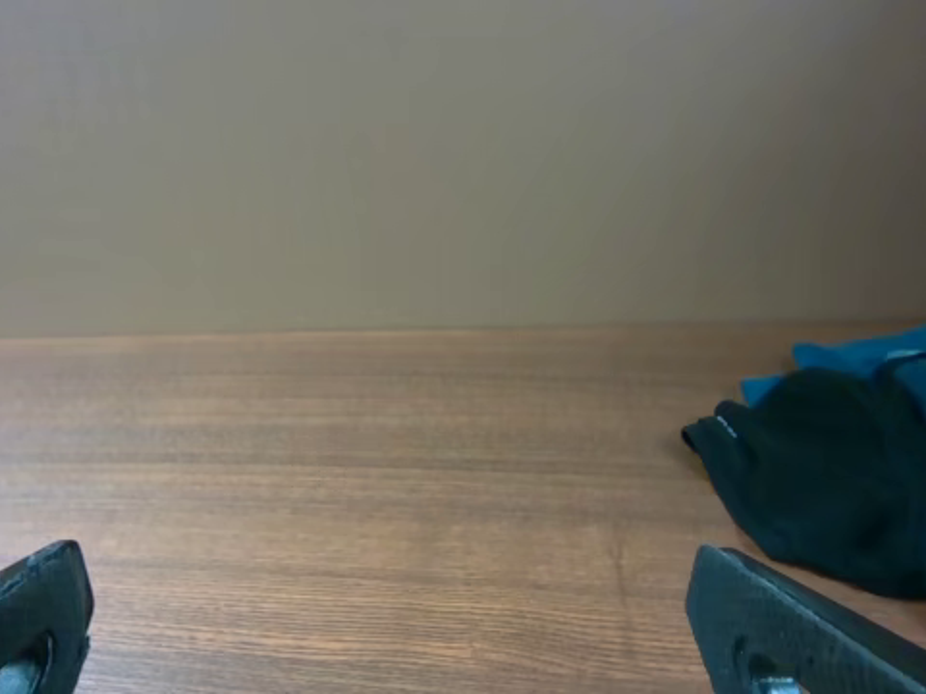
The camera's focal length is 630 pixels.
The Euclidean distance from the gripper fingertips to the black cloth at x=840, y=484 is 13.9 in.
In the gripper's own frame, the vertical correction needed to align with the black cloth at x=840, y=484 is 5.6 in down.
